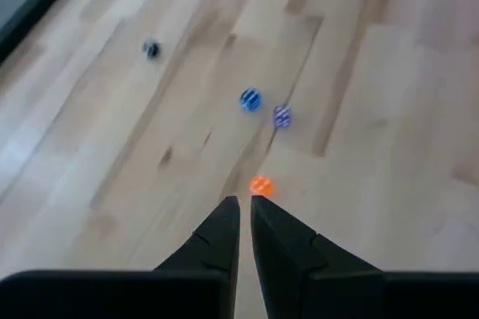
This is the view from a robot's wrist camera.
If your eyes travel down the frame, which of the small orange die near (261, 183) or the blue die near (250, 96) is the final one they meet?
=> The small orange die
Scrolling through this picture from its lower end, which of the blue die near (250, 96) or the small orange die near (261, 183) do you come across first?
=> The small orange die
